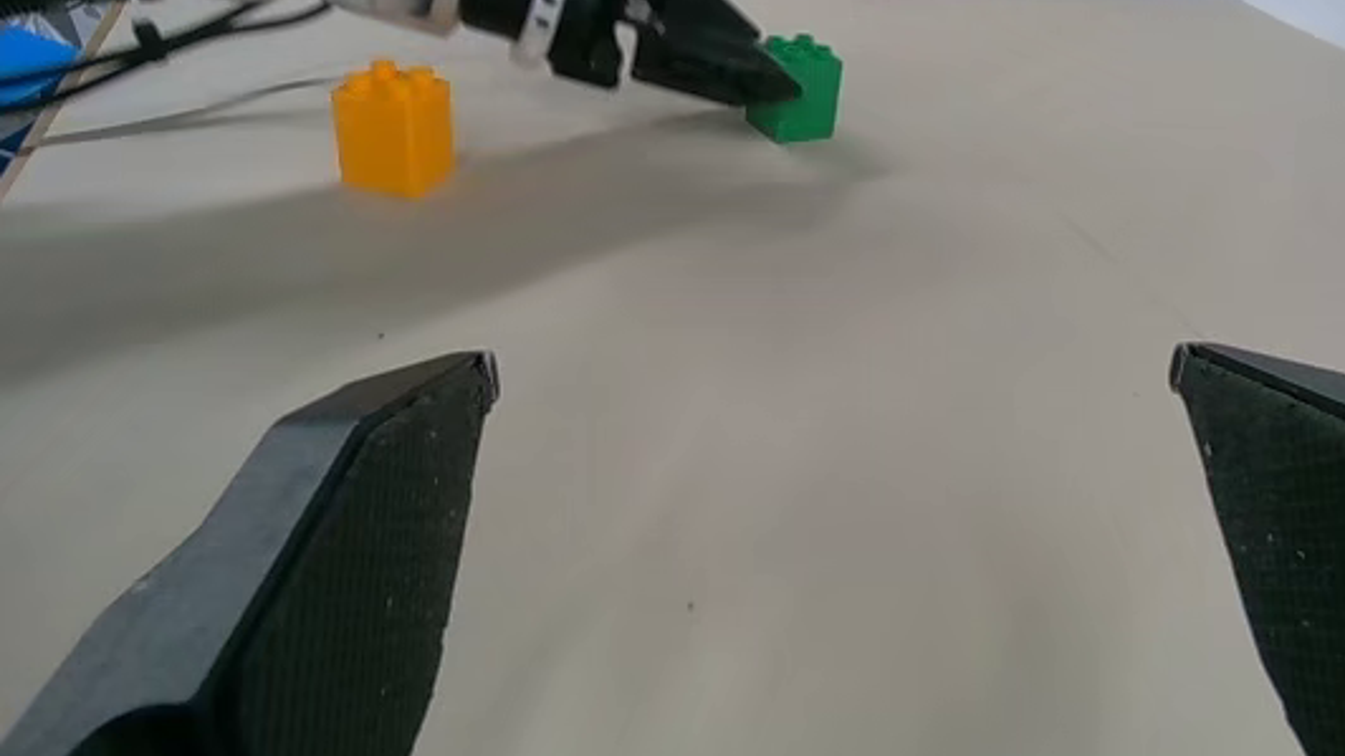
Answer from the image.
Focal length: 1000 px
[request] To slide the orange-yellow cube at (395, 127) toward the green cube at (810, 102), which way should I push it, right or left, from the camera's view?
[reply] right
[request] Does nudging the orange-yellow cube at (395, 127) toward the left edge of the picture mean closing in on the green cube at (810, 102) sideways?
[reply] no
